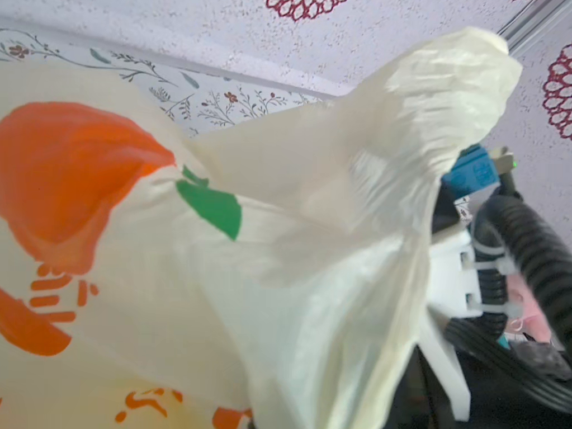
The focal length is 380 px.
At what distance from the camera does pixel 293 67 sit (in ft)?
2.05

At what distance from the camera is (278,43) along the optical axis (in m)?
0.57

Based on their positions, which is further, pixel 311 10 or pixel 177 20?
pixel 311 10

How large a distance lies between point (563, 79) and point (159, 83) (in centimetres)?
69.7

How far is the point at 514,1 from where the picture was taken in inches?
25.94

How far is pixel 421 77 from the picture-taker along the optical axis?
0.475 feet

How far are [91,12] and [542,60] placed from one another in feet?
2.49

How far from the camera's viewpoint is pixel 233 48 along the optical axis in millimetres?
554

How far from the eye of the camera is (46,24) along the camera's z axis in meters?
0.42

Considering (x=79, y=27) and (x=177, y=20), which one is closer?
(x=79, y=27)

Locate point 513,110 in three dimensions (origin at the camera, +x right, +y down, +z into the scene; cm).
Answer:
(45.2, -19.5, 74.5)

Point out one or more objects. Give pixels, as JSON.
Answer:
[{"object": "cream film", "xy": [124, 284]}]

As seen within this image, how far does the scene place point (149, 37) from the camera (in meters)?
0.49

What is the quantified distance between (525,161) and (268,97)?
20.79 inches

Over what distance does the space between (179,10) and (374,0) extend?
0.29 metres

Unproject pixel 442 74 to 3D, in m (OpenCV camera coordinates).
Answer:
(0.060, -0.051, 0.145)

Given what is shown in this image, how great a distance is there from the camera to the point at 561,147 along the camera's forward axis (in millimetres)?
682
